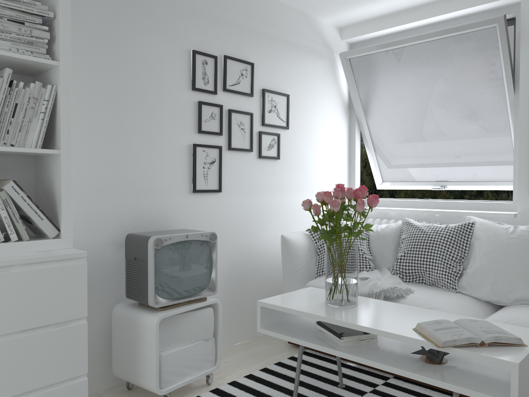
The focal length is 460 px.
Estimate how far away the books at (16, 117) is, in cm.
193.7
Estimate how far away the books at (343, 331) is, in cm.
222.7
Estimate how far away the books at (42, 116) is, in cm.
202.0
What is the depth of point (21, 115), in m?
1.913
